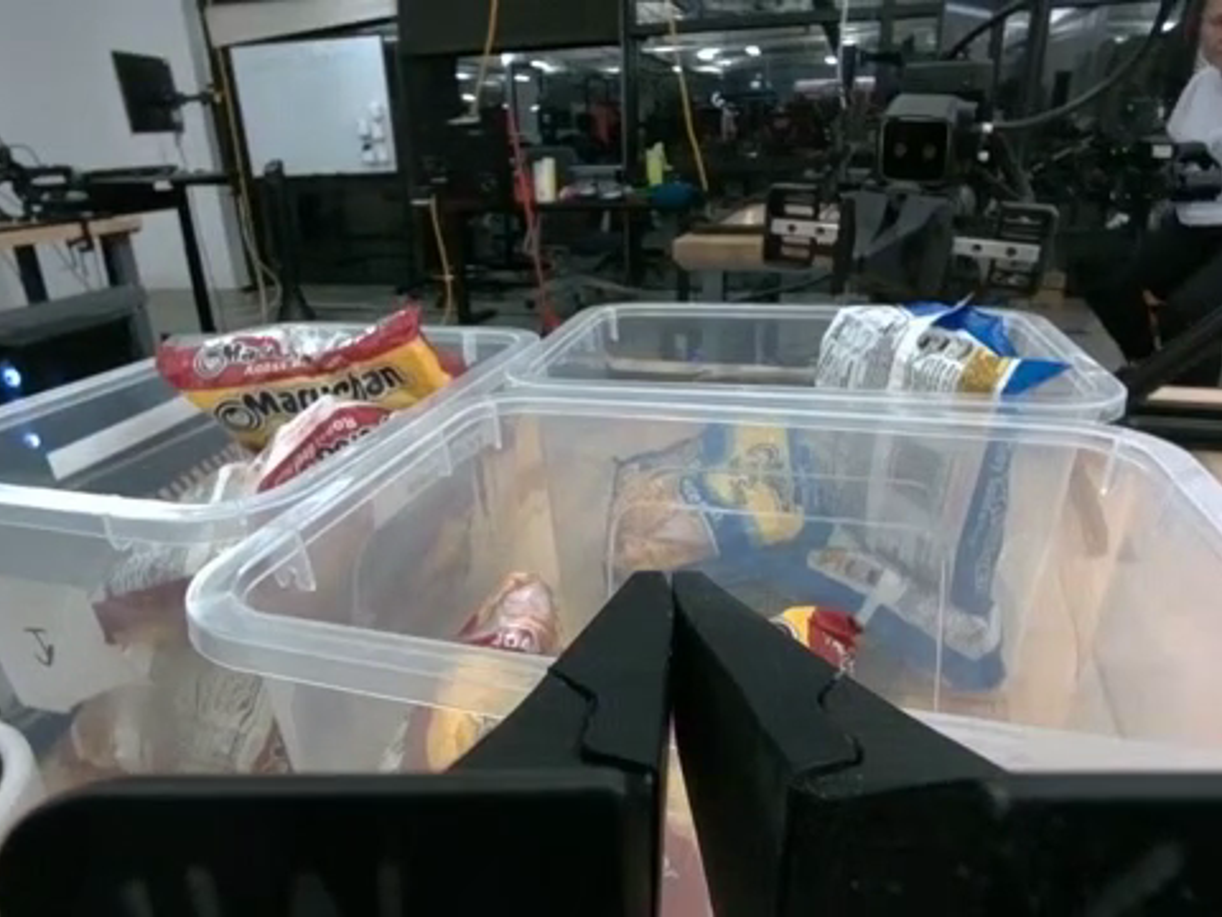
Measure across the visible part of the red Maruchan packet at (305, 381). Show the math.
Physical span ≈ 12.4 cm
Endpoints: (190, 397), (455, 362)
Apparent span = sqrt((455 - 190)^2 + (397 - 362)^2) = 267 px
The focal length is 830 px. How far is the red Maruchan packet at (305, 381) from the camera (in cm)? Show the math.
Depth = focal length * physical span / apparent span = 830 * 12.4 / 267 = 38.5 cm
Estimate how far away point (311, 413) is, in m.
0.34
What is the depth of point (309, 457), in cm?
33.2
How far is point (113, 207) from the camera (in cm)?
337.1
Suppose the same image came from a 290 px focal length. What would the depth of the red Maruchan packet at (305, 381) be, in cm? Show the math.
Depth = focal length * physical span / apparent span = 290 * 12.4 / 267 = 13.5 cm
